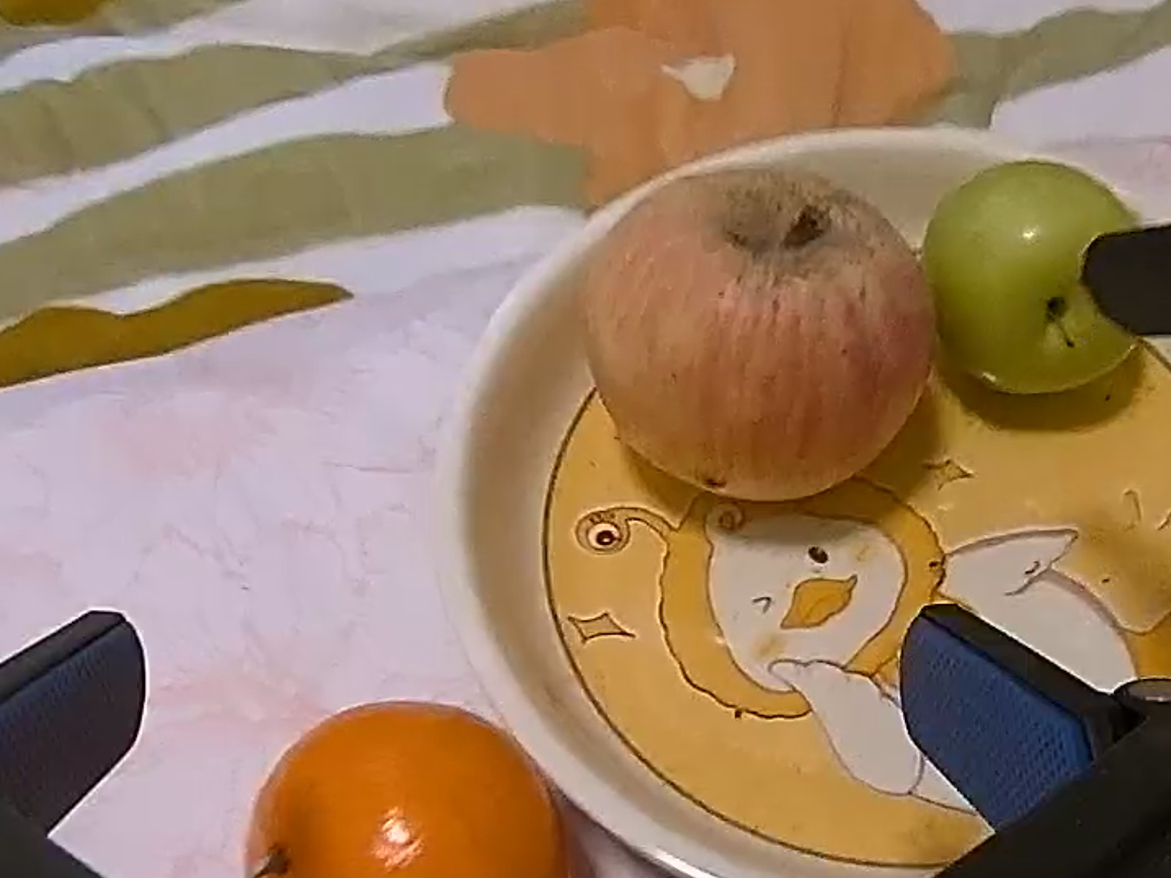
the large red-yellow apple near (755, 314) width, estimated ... 2.7 in
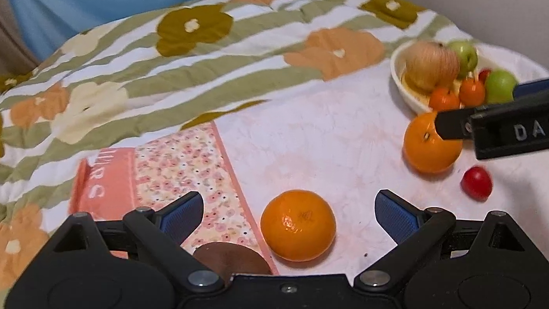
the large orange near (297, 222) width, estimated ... 2.2 in
